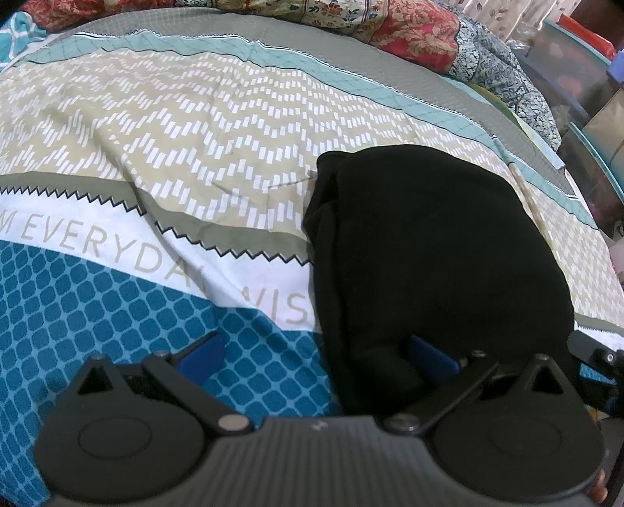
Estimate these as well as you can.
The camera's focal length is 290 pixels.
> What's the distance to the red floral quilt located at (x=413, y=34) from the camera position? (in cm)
About 46.8 centimeters.
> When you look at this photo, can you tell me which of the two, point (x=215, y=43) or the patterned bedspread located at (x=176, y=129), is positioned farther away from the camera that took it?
Point (x=215, y=43).
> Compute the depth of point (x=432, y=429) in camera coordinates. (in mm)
About 58 millimeters.
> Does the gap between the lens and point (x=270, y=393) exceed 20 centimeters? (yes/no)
No.
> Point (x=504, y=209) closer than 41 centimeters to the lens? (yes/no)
Yes.
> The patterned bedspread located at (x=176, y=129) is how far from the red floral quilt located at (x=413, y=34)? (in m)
About 0.598 meters.
